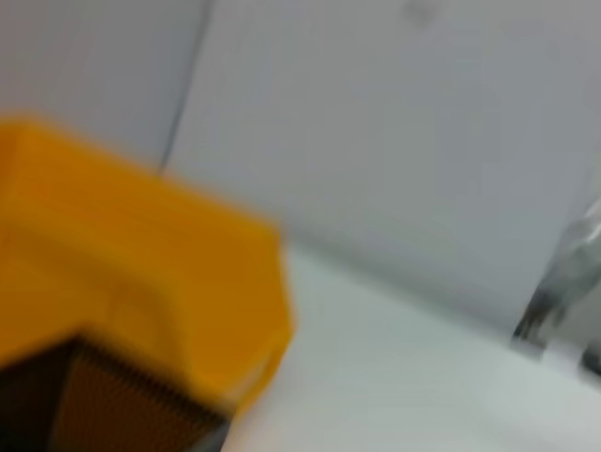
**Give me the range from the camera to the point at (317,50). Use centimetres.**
82.2 centimetres.

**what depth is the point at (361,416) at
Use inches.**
24.3 inches.

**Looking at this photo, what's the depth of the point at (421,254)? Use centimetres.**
82.5 centimetres.

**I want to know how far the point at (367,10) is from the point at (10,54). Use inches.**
14.0 inches.

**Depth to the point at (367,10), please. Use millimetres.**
807 millimetres.

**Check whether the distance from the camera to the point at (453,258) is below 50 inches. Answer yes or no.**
Yes.

